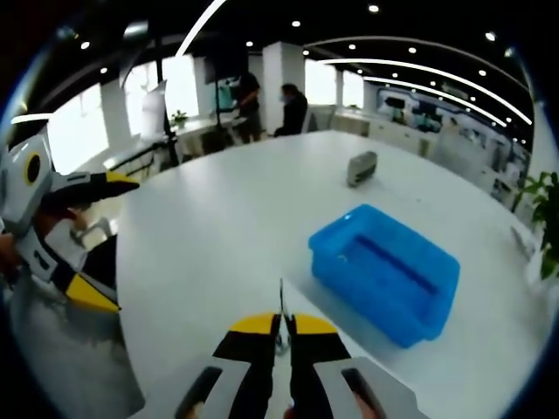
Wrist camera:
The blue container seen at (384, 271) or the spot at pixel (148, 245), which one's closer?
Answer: The blue container seen at (384, 271) is closer.
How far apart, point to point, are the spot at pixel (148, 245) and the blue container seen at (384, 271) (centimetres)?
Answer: Somewhere around 37.5 centimetres.
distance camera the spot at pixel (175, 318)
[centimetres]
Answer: 16.7 centimetres, roughly.
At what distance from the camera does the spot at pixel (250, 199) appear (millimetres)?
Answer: I'd say 368 millimetres.
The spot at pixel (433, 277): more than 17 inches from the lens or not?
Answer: No
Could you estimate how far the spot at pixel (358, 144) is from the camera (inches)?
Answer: Roughly 30.1 inches.
